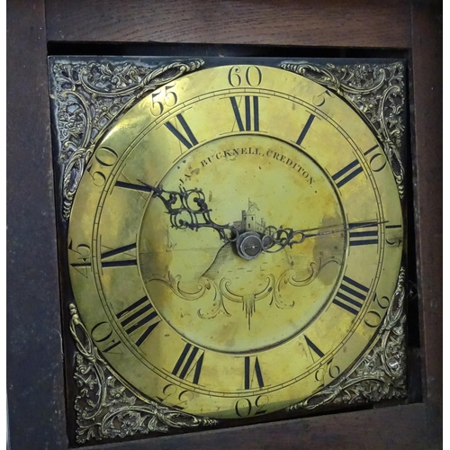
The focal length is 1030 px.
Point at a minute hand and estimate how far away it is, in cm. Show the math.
Location: (304, 234)
Edge pixels: (263, 242), (387, 220)
Apparent size = √((387 - 263)² + (242 - 220)²) = 126 px
Real size ≈ 9.9 cm
Distance from the camera = focal length × real size / apparent size = 1030 × 9.9 / 126 = 80.9 cm
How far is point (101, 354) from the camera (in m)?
0.772
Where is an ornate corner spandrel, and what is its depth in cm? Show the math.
Location: (99, 106)
Edge pixels: (59, 162), (194, 59)
Apparent size = √((194 - 59)² + (162 - 59)²) = 170 px
Real size ≈ 12.7 cm
Distance from the camera = focal length × real size / apparent size = 1030 × 12.7 / 170 = 76.9 cm
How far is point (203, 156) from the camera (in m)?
0.791
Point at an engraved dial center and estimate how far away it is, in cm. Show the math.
Location: (243, 265)
Edge pixels: (203, 346), (283, 141)
Apparent size = √((283 - 203)² + (346 - 141)²) = 220 px
Real size ≈ 17.2 cm
Distance from the camera = focal length × real size / apparent size = 1030 × 17.2 / 220 = 80.5 cm
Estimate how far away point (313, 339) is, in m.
0.819
